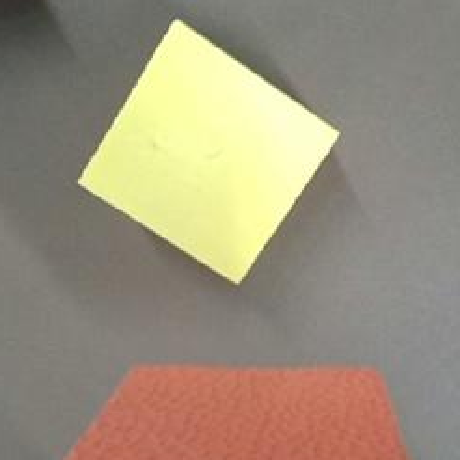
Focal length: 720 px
To fit around the yellow block, the fingers should spread six centimetres.
